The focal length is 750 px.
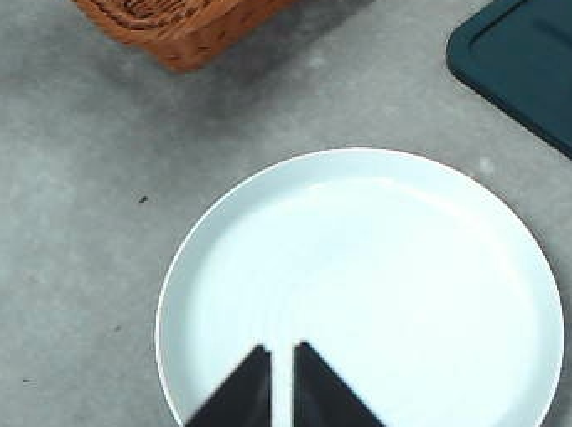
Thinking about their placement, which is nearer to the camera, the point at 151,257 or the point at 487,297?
the point at 487,297

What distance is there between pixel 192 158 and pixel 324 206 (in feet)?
0.29

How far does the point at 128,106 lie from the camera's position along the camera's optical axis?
0.46m

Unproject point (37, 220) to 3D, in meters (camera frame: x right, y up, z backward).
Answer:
(-0.139, -0.004, -0.425)

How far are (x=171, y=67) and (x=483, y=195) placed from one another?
0.680ft

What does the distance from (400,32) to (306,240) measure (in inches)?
6.24

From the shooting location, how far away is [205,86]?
463mm

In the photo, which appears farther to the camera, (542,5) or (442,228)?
(542,5)

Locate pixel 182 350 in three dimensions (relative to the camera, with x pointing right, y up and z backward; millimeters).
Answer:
(-50, -66, -362)

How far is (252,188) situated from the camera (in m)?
0.40

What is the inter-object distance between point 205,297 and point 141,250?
0.167ft

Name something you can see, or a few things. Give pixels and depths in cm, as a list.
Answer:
- plate [361, 315]: 36.7 cm

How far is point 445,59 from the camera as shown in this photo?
1.471ft

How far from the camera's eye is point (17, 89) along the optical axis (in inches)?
18.94

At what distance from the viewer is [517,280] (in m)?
0.36

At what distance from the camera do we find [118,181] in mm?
432

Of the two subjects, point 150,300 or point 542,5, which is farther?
point 542,5

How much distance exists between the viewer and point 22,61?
49.5 centimetres
